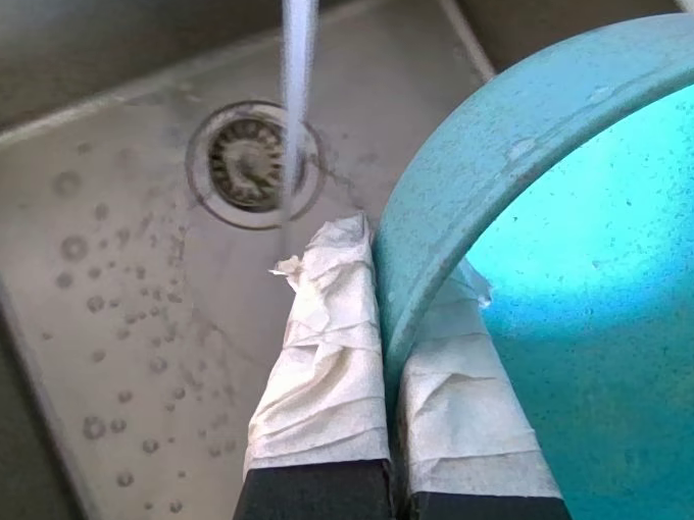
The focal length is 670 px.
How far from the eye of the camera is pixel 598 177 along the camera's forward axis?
0.547 feet

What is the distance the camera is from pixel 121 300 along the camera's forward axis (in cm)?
53.1

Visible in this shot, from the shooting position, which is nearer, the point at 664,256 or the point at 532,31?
the point at 664,256

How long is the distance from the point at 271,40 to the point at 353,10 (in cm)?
8.9

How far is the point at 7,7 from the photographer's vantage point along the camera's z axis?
0.427 metres

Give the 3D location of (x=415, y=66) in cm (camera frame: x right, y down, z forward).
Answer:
(6.4, -18.3, 63.4)

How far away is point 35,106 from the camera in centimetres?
53.7

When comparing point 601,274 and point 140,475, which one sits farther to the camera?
point 140,475

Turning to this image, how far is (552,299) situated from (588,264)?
1.3cm

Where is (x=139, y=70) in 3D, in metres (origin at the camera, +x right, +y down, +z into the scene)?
(-0.179, -0.163, 0.563)

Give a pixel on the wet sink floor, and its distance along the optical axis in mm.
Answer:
(112,303), 529 mm

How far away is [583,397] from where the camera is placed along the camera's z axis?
0.181 m

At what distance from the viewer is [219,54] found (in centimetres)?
59.3

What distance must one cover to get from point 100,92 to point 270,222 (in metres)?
0.186

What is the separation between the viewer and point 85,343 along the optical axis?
517mm

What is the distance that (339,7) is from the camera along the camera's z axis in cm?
63.2

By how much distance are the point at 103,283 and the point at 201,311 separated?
83 millimetres

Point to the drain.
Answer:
(252, 163)

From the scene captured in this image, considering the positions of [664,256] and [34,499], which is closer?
[664,256]
